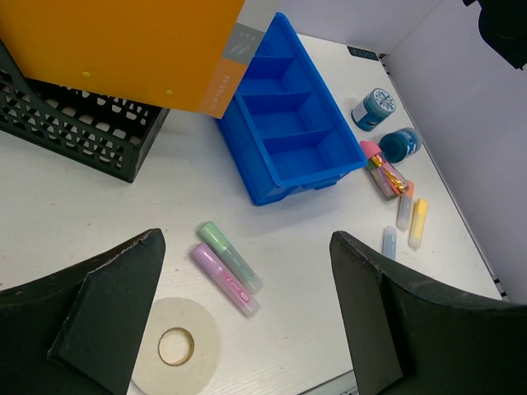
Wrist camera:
The along-axis distance from the fingertips to the green highlighter near [209, 232] works out to 0.164 metres.
The straight-line distance between the gripper tips and the pink plastic highlighter near [211, 263] is 0.288 metres.
Relative to my fingers, the white tape roll near [156, 378] is on my left.
With respect to the fingers, the green highlighter near [209, 232] is located on the left.
